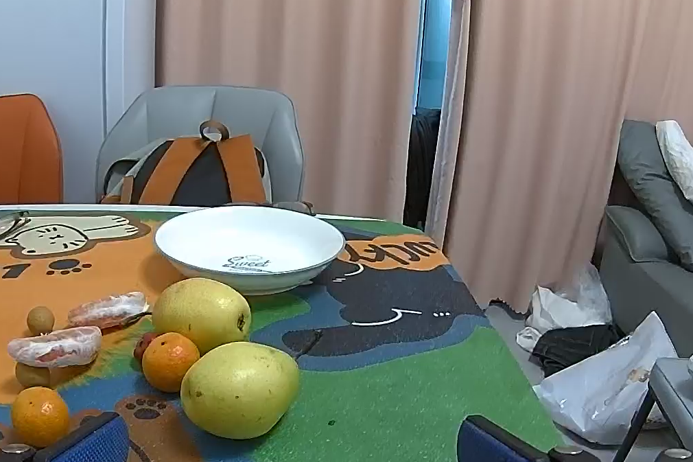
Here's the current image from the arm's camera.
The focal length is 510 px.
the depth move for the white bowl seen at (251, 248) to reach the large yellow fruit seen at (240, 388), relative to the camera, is closer
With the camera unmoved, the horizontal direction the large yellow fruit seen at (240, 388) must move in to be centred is right.
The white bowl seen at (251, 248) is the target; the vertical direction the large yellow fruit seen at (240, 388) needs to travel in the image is up.
